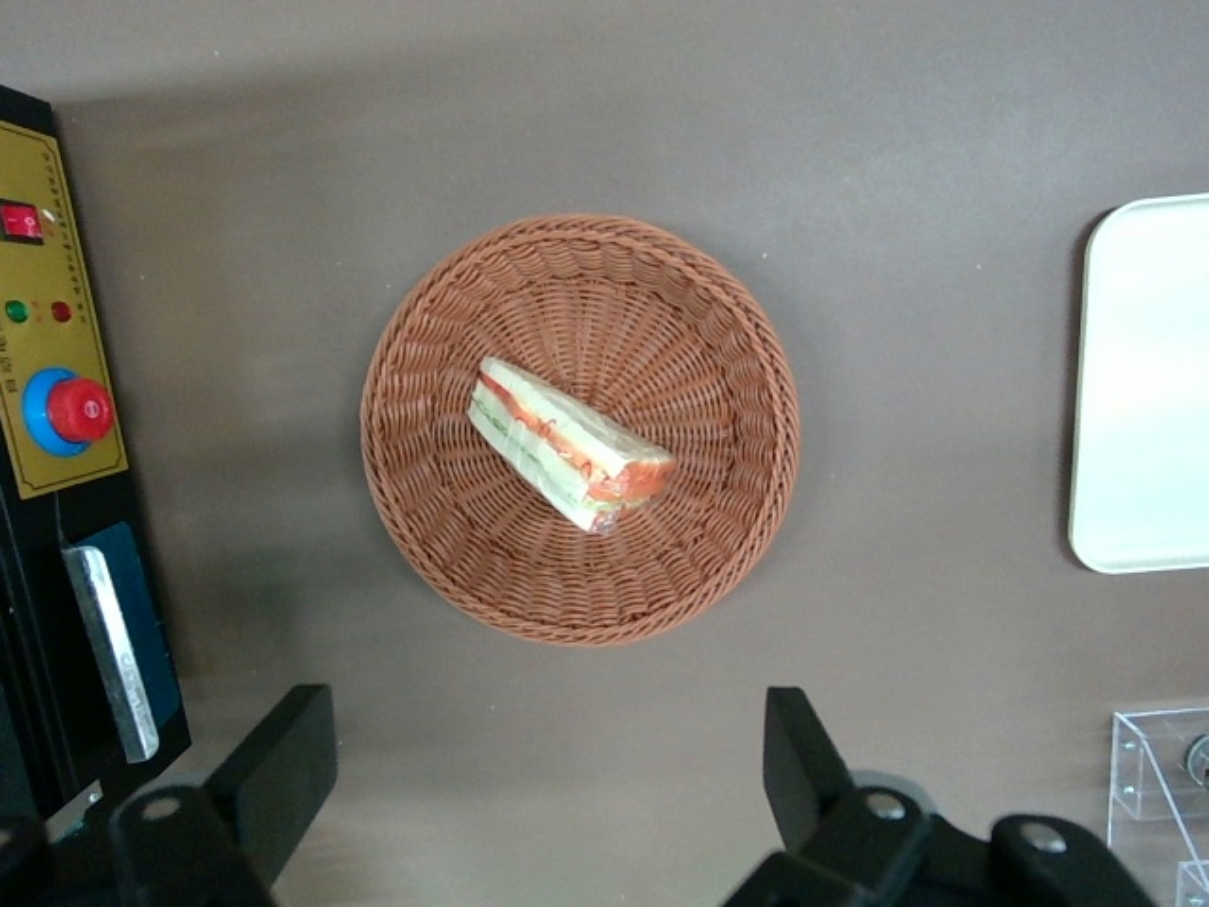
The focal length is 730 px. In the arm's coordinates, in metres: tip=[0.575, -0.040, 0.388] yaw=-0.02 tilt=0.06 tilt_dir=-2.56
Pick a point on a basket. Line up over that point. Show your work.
Basket: pixel (435, 548)
Going straight down, the gripper lands at: (609, 463)
Error right in the picture ≈ -0.129 m
Error up in the picture ≈ -0.079 m
Picture right, in the arm's axes = (cos(yaw), sin(yaw)) = (cos(-0.02), sin(-0.02)) = (1.000, -0.020)
Picture up, in the arm's axes = (-sin(yaw), cos(yaw)) = (0.020, 1.000)
Move = error right * picture right + error up * picture up = -0.129 * (1.000, -0.020) + (-0.079) * (0.020, 1.000) = (-0.131, -0.076) m
Goal = tip + move = (0.575, -0.040) + (-0.131, -0.076) = (0.444, -0.116) m
Distance to move = sqrt((-0.131)^2 + (-0.076)^2) = 0.151 m
Lined up to begin with (within 0.02 m)? 0.151 >= 0.02, so no
